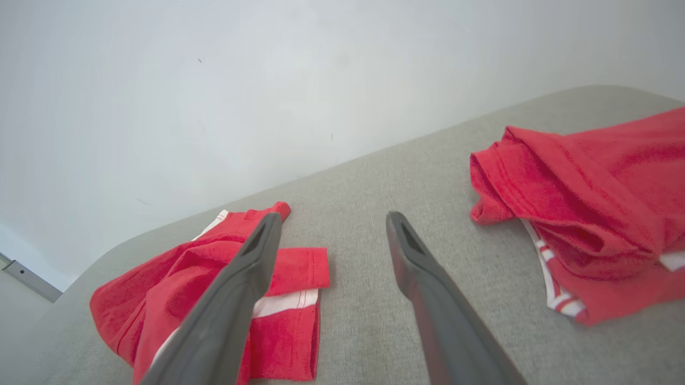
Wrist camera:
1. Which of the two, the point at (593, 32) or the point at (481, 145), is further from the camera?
The point at (593, 32).
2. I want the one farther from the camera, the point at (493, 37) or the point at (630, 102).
The point at (493, 37).
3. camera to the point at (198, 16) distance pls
464 mm.
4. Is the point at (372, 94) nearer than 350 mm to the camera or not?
No.
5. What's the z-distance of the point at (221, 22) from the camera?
468 mm.
